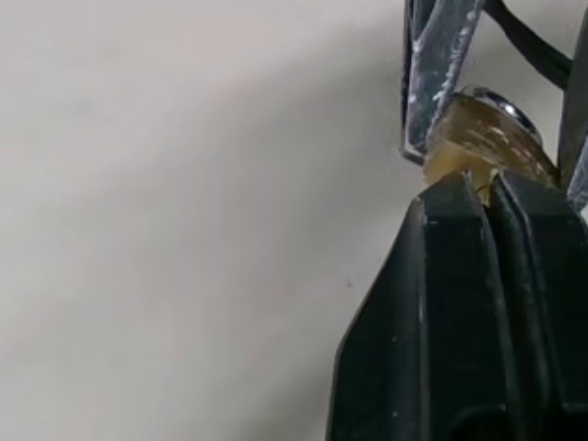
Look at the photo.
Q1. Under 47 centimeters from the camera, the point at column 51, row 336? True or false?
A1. True

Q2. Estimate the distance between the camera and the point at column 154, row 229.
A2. Roughly 23.1 centimeters from the viewpoint.

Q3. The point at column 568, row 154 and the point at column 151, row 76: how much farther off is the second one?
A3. Something like 17.2 centimeters.

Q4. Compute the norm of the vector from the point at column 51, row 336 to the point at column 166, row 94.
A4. About 10.9 centimeters, straight-line.

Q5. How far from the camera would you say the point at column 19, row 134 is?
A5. Looks like 24.8 centimeters.

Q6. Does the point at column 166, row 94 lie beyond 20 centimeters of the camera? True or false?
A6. True

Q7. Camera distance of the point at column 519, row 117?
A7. Depth: 11.2 centimeters.

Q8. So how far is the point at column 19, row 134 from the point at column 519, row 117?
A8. Around 18.2 centimeters, point to point.

